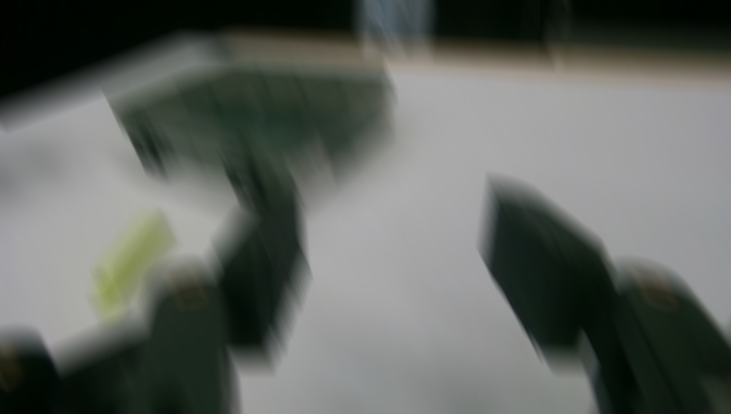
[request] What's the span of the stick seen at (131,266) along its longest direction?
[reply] 6.2cm
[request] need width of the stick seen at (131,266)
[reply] 1.7cm
